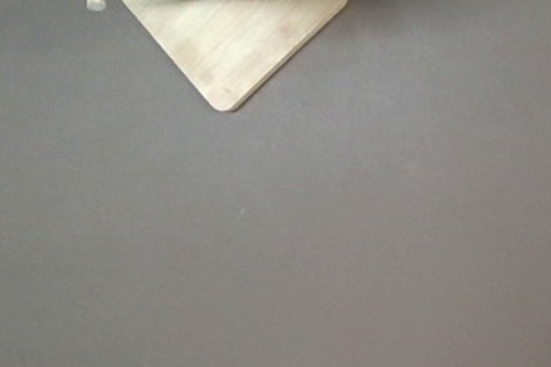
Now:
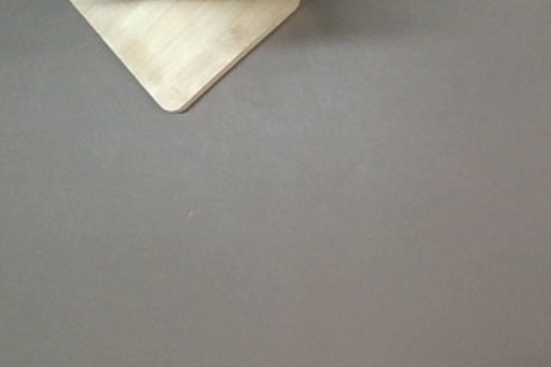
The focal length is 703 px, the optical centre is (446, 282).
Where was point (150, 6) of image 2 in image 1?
[201, 6]
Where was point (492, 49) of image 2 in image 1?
[543, 43]
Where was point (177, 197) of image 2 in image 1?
[229, 196]
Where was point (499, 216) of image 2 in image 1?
[550, 214]
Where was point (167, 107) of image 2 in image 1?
[218, 107]
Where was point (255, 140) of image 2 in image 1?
[304, 138]
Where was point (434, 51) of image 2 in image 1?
[484, 46]
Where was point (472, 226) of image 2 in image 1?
[522, 225]
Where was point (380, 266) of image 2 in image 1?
[429, 265]
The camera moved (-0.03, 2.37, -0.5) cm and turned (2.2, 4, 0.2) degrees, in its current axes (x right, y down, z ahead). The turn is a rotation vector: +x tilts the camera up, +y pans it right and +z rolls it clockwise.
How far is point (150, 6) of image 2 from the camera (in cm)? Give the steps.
In image 1: (201, 6)
Lens distortion: small
With the camera's turn undone = (201, 6) rotated by (-2.2, -4, -0.2) degrees = (148, 31)
Disparity in y = 31 − 6 = 25 px
Pixels from centre = 31 − 282 = -251 px
Depth = (focal length × move down − pixels from centre × move ahead) ÷ disparity = (703 × 2.37 − (-251) × (-0.5)) ÷ 25 = (1666.11 − 125.5) ÷ 25 = 1540.61 ÷ 25 = 61.6 cm
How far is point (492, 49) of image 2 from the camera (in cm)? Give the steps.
In image 1: (543, 43)
Lens distortion: small
With the camera's turn undone = (543, 43) rotated by (-2.2, -4, -0.2) degrees = (492, 74)
Disparity in y = 74 − 49 = 25 px
Pixels from centre = 74 − 282 = -208 px
Depth = (focal length × move down − pixels from centre × move ahead) ÷ disparity = (703 × 2.37 − (-208) × (-0.5)) ÷ 25 = (1666.11 − 104) ÷ 25 = 1562.11 ÷ 25 = 62.5 cm
